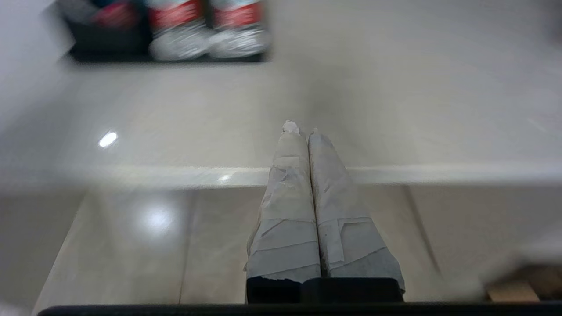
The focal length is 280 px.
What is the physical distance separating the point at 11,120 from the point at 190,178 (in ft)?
0.934

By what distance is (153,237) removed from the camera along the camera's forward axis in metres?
1.144

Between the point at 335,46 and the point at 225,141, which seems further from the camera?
the point at 335,46

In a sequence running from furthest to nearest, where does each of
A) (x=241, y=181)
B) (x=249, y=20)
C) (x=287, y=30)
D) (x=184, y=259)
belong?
1. (x=184, y=259)
2. (x=287, y=30)
3. (x=249, y=20)
4. (x=241, y=181)

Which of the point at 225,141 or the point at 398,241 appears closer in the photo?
the point at 225,141

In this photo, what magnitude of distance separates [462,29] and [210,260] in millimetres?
1135

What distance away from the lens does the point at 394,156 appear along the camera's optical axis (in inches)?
15.60

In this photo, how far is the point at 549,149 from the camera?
0.426m

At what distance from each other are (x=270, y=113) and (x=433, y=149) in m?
0.247

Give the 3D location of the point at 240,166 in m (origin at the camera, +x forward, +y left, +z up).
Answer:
(0.370, 0.055, -0.010)

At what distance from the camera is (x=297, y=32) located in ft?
1.948

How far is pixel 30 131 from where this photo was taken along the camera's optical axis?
389mm

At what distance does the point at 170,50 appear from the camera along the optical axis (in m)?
0.499

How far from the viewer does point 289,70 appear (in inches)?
20.02

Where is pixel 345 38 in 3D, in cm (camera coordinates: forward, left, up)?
(58.8, -13.1, 25.3)

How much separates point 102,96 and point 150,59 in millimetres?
108

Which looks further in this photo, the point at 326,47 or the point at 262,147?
the point at 326,47

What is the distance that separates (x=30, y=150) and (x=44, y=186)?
0.176ft

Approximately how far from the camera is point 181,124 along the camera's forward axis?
414mm

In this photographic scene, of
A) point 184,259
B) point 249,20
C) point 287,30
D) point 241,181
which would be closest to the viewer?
point 241,181

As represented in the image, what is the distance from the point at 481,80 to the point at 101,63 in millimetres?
695

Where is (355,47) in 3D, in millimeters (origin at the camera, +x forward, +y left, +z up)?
(568, -148, 226)

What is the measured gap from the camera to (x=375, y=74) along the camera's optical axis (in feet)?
1.686
